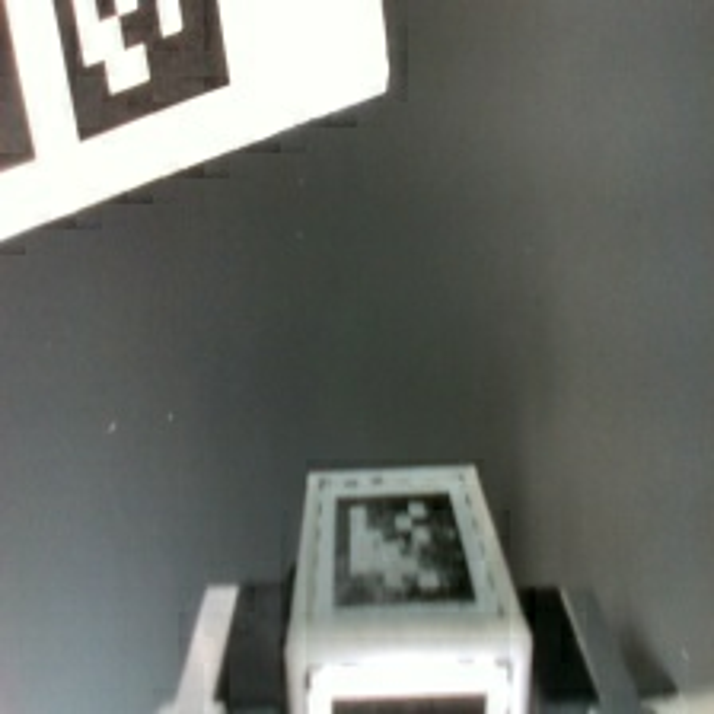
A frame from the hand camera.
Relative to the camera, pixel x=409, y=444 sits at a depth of 18 centimeters.
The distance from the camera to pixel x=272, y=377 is 17 centimeters.
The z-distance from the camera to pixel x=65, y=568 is 17 centimeters.
